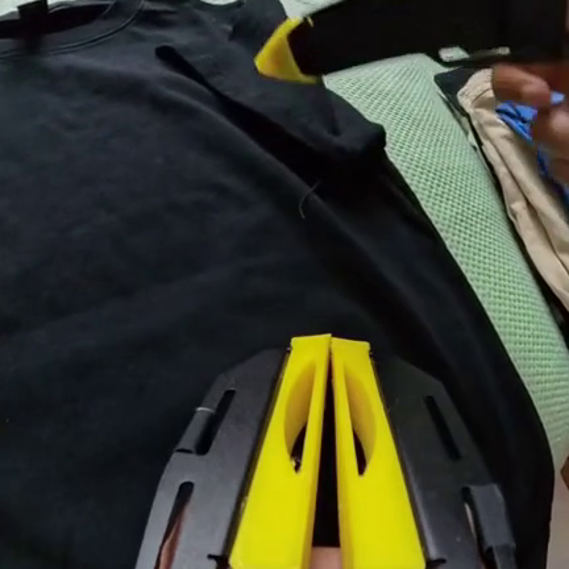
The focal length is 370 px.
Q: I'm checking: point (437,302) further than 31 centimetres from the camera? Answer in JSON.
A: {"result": false}
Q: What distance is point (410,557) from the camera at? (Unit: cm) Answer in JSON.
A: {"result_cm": 5.4}
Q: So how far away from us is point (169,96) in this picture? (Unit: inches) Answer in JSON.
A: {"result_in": 9.8}
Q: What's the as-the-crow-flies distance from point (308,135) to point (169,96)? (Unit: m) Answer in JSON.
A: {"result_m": 0.105}
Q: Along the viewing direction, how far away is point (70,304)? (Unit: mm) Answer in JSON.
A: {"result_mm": 158}
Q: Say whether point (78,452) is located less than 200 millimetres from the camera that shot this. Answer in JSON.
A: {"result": true}
